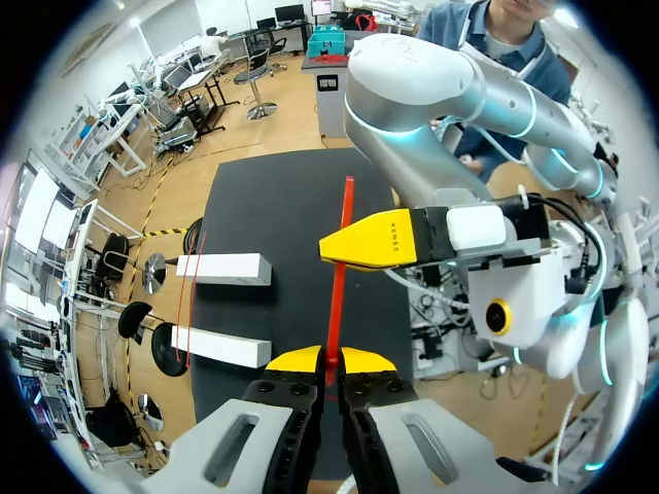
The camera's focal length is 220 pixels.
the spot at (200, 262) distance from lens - 53.0 cm.
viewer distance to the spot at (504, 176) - 169.1 cm.
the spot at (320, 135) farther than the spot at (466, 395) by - 75.1 cm.
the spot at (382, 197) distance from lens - 71.2 cm.
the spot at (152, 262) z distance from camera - 147.5 cm.
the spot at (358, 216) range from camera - 68.9 cm.
